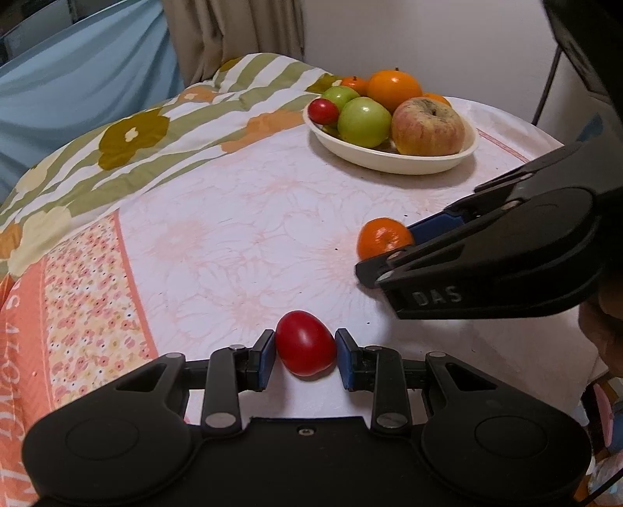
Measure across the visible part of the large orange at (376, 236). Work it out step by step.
Physical size ~ 3.3 cm
Endpoints: (357, 243), (406, 227)
Size in pixels = sqrt((406 - 357)**2 + (243 - 227)**2) = 52 px
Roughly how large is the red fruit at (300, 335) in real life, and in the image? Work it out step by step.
Physical size ~ 3.4 cm
Endpoints: (289, 312), (319, 372)
Size in pixels = sqrt((319 - 289)**2 + (372 - 312)**2) = 67 px
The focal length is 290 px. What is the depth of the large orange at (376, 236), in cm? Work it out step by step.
Depth = focal length * physical size / size in pixels = 290 * 3.3 / 52 = 18.4 cm
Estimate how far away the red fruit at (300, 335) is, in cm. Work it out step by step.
Depth = focal length * physical size / size in pixels = 290 * 3.4 / 67 = 14.7 cm
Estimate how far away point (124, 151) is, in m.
0.675
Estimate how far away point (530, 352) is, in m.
0.149
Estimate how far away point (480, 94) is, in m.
0.709
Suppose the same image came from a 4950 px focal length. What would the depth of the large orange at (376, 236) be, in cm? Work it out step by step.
Depth = focal length * physical size / size in pixels = 4950 * 3.3 / 52 = 314.1 cm
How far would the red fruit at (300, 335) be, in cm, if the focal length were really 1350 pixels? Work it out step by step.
Depth = focal length * physical size / size in pixels = 1350 * 3.4 / 67 = 68.5 cm
